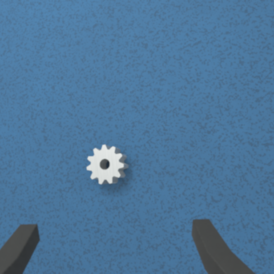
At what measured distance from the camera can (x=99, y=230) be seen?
8.54 inches

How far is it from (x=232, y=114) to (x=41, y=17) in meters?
0.255

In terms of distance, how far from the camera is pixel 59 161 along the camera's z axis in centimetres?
23.9

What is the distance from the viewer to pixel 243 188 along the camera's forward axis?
7.71 inches

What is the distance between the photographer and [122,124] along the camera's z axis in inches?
9.07

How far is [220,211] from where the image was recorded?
197 millimetres

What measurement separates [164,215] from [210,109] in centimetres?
10.9

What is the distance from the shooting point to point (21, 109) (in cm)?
26.1

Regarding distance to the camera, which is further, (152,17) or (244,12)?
(152,17)

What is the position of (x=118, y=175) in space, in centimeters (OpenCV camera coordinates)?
(-1.7, 3.5, 20.4)

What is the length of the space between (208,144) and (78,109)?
0.141m

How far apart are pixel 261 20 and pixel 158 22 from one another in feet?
0.329

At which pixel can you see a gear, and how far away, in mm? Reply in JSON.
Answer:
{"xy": [102, 162], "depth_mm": 215}

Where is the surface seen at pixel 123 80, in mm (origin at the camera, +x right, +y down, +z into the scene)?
(-15, -60, 238)

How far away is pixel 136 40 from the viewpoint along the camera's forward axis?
243mm

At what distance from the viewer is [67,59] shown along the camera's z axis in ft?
0.849
